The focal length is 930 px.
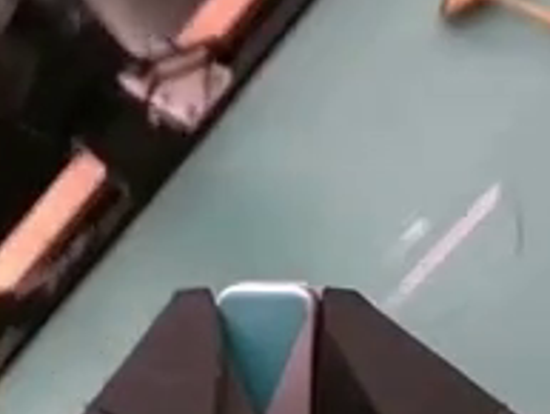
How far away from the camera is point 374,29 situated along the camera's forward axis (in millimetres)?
624

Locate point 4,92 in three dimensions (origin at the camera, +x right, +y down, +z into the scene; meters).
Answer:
(-0.148, -0.062, 0.494)

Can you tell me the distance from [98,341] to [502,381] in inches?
12.35

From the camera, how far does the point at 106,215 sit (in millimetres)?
702

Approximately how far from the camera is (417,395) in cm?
7.9

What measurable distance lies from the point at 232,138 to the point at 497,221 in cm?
26.6

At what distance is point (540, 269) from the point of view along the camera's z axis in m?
0.415

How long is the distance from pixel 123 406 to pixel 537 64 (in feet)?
1.494

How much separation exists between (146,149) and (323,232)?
199 mm

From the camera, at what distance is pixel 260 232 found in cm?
57.3

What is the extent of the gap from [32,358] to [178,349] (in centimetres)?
61.6

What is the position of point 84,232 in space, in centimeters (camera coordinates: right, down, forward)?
(-14.8, 1.9, 70.3)

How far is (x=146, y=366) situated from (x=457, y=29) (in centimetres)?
50.9

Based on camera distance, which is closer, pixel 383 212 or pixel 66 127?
pixel 383 212

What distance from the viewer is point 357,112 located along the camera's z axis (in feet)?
1.902

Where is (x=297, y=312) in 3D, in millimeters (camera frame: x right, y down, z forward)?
(2, 11, 101)

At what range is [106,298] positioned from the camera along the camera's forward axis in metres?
0.652

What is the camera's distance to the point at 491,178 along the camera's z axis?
1.533ft

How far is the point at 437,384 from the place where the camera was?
0.265 ft
